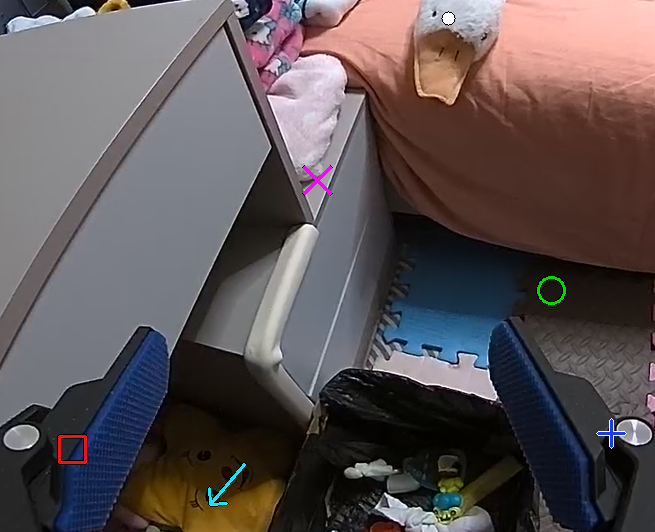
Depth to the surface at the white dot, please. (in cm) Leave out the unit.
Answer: 65.4
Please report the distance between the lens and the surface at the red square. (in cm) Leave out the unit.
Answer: 8.4
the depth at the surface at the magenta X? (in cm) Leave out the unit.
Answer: 69.1
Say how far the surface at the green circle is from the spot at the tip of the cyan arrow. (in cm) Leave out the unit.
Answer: 75.5
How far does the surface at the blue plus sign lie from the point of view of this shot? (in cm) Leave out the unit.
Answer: 7.9
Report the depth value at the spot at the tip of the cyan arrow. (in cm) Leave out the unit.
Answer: 78.8
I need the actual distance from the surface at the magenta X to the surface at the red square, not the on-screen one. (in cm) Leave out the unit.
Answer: 62.7
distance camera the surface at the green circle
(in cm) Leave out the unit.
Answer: 96.4
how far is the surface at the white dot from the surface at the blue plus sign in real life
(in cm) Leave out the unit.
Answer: 70.1
